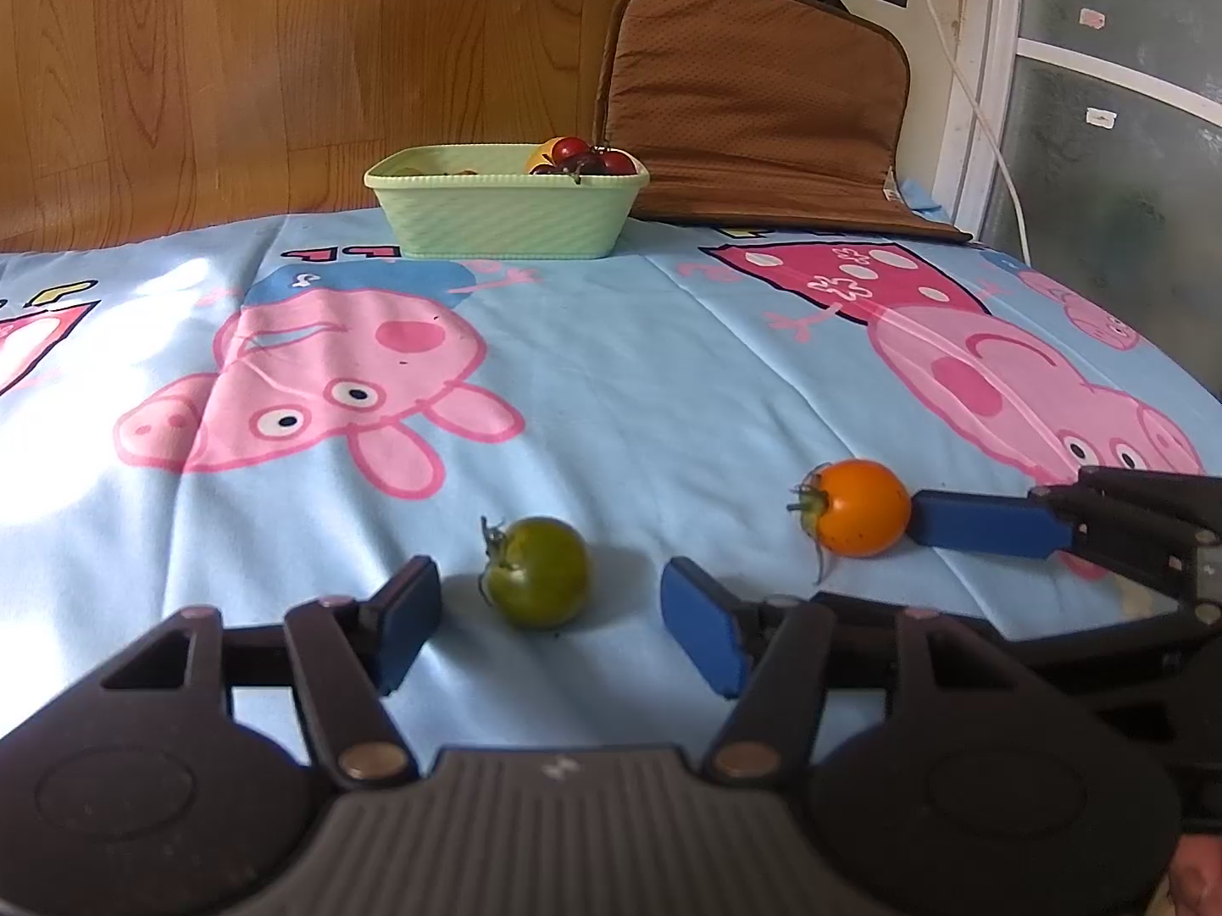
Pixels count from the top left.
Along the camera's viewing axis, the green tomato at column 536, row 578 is 5.7 inches out.
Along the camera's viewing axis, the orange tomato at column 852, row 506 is 6.7 inches out.
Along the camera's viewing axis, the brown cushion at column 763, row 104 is 21.7 inches out.
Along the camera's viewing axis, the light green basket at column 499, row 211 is 13.6 inches out.
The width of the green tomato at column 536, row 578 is 1.0 inches.
